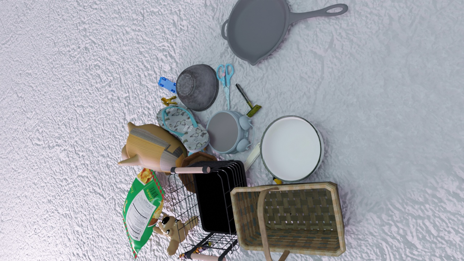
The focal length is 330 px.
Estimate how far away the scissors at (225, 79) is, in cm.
95.0
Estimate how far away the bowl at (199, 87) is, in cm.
99.0
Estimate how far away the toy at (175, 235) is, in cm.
100.1
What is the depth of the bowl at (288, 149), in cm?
78.1
